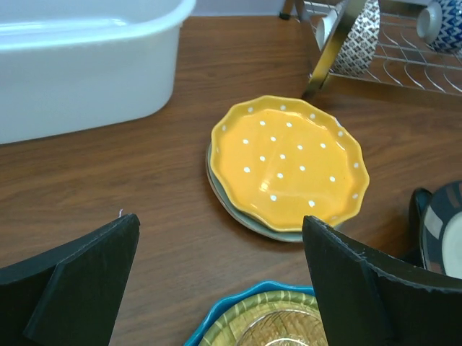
Question: The black-rimmed cream plate at (442, 223) and the white plastic bin at (87, 64), which one is more close to the robot fingers?
Answer: white plastic bin

